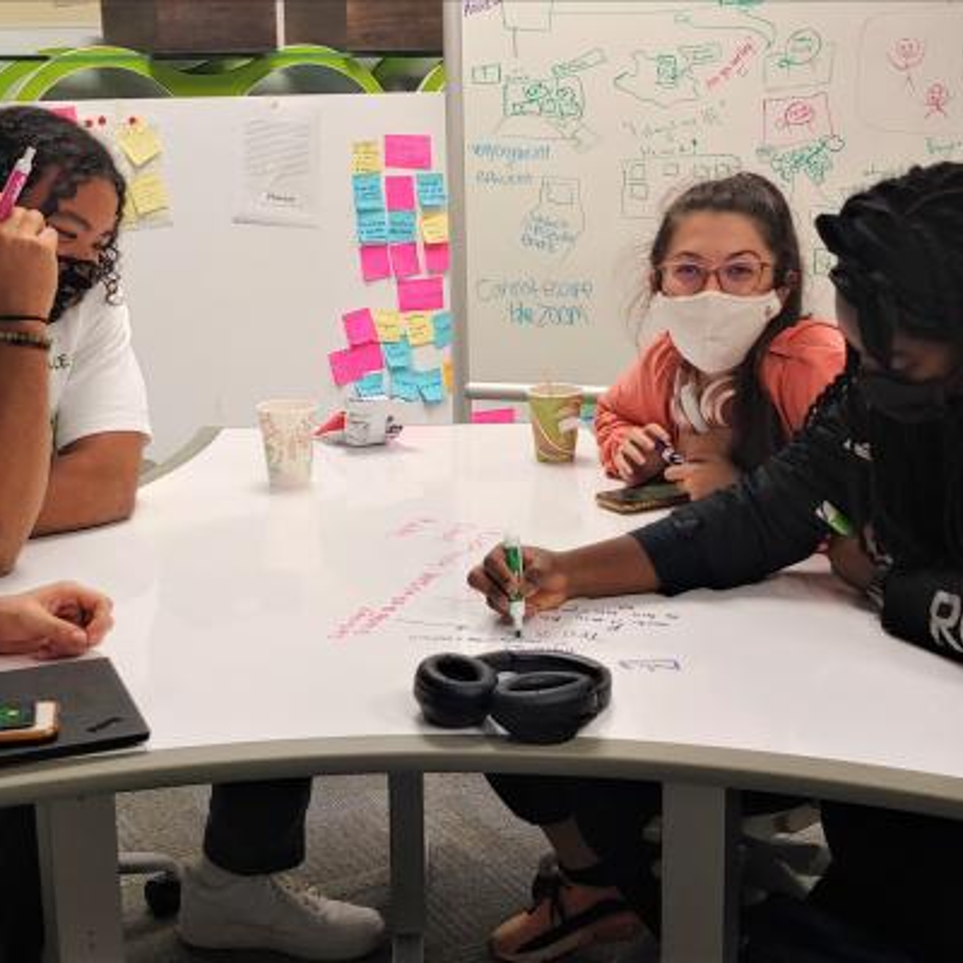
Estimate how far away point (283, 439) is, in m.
1.989
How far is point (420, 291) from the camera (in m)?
3.713
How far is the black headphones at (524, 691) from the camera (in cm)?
124.8
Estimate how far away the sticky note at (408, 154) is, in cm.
361.9
